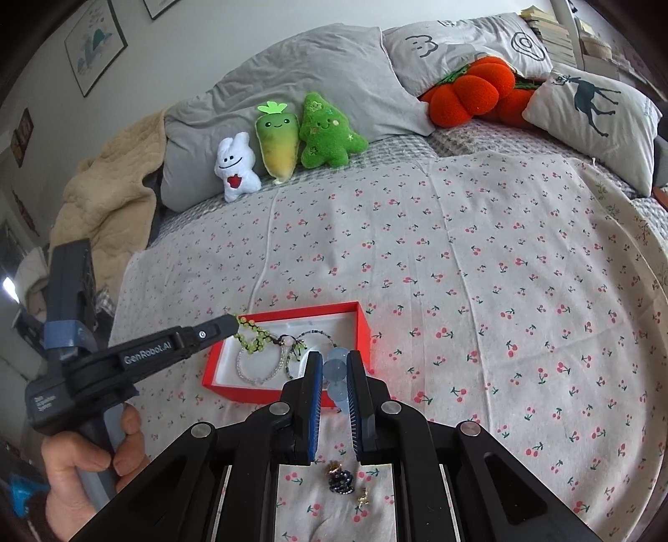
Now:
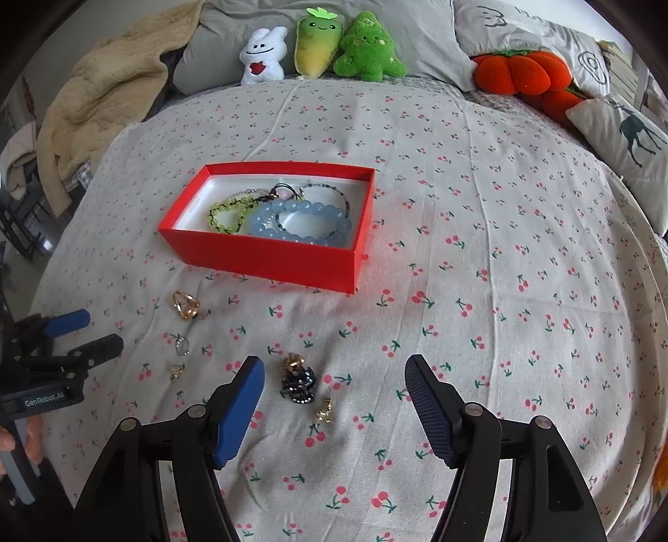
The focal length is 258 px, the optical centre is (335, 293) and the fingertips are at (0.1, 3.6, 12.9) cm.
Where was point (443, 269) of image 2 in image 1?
[437, 365]
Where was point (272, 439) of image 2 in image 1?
[330, 521]
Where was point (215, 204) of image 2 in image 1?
[239, 353]
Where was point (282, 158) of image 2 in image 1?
[283, 289]
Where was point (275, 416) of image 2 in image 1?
[329, 505]
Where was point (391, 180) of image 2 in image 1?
[379, 289]
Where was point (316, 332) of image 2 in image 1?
[346, 443]
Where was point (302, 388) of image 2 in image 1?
[344, 486]
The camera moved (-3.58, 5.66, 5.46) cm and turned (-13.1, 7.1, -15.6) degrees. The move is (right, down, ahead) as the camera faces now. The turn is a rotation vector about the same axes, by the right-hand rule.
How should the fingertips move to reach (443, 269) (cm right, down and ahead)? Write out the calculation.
Match in image 1: (437, 365)
Lens distortion: small
Without the rotation = (437, 365) rotated by (13.1, -7.1, 15.6) degrees = (385, 322)
Disparity in x = 385 − 443 = -58 px
Pixels from centre = 385 − 335 = 50 px
Depth = (focal length × move right − pixels from centre × move ahead) ÷ disparity = (258 × (-3.58) − 50 × 5.46) ÷ (-58) = (-923.64 − 273) ÷ (-58) = -1196.64 ÷ (-58) = 20.6 cm
Right of the camera ≈ 9.3 cm
Down from the camera ≈ -2.0 cm
From the fingertips = (right, down, depth) − fingertips = (9.3, -2.0, 20.6) − (0.1, 3.6, 12.9) = (9.2, -5.6, 7.7) cm
Would closing now pinch that exact spot? no
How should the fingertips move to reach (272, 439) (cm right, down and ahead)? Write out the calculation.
Match in image 1: (330, 521)
Lens distortion: too large to triangulate
Depth by eye ≈ 14.9 cm
Right of the camera ≈ -4.2 cm
Down from the camera ≈ 9.8 cm
From the fingertips = (right, down, depth) − fingertips = (-4.2, 9.8, 14.9) − (0.1, 3.6, 12.9) = (-4.3, 6.2, 2.0) cm
Would closing now pinch that exact spot? no
